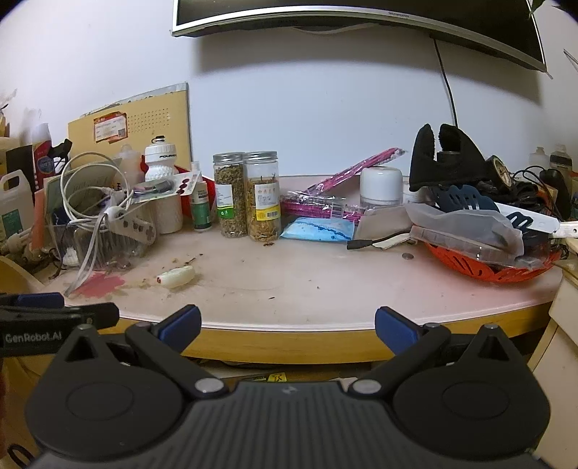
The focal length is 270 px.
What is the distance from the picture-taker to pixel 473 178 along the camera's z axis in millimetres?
275

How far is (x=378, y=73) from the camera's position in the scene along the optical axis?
48.8 centimetres

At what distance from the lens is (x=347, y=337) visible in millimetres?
245

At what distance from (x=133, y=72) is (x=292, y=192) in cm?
53.5

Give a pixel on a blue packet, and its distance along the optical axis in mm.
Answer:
(318, 229), 435 mm

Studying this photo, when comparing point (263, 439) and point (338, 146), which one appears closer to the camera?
point (263, 439)

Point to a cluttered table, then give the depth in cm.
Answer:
(325,284), 31.4 cm

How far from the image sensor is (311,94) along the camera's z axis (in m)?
0.523

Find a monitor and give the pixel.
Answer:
[361, 14]

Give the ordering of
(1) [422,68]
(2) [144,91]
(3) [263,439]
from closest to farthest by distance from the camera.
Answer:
1. (3) [263,439]
2. (1) [422,68]
3. (2) [144,91]

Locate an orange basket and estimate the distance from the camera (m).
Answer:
(489,275), 0.248 m

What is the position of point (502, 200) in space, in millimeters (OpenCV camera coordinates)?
(290, -58, 271)

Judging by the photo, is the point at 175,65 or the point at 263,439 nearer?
the point at 263,439

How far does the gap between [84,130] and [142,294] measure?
55.2 centimetres

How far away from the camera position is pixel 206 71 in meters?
0.511

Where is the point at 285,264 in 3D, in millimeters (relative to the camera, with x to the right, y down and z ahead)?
(-1, 29, 367)

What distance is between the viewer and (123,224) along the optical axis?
0.347 m

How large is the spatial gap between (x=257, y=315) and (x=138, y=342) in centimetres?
19.7

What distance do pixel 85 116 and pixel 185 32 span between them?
35.6cm

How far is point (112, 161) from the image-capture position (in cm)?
41.7

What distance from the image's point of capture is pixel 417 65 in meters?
0.466
